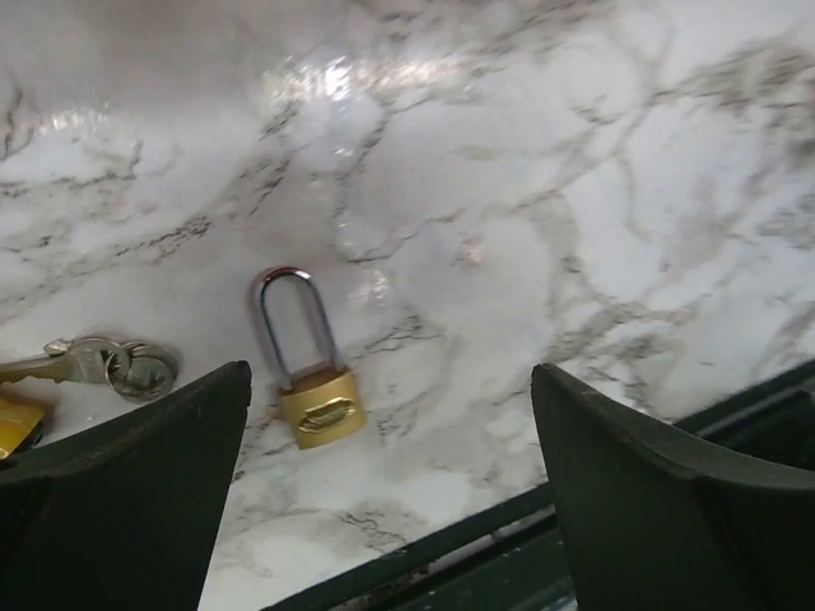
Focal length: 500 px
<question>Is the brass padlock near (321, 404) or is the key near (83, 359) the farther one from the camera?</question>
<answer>the brass padlock</answer>
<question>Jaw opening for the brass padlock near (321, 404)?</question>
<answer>around 2.4 cm</answer>
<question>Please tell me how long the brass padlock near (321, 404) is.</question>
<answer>around 7.3 cm</answer>
